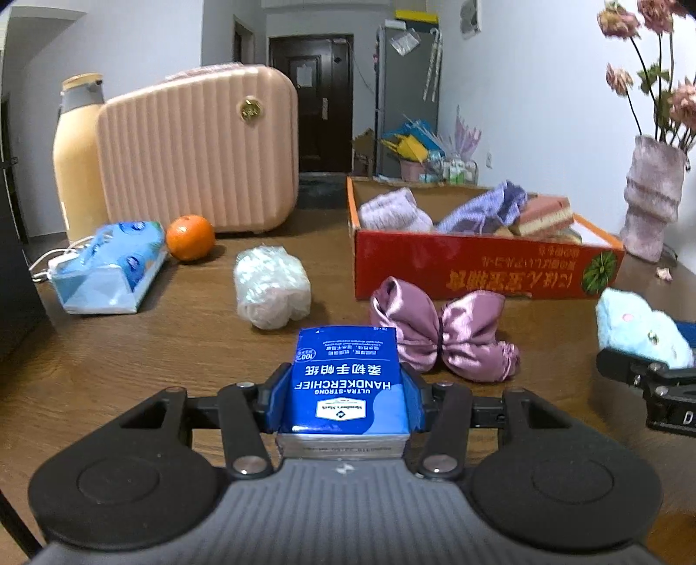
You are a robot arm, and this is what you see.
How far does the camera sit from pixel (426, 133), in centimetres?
219.3
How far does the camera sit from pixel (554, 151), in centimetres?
102.9
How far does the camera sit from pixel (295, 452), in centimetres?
11.8
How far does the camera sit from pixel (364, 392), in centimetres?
12.8
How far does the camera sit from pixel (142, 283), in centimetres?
29.4
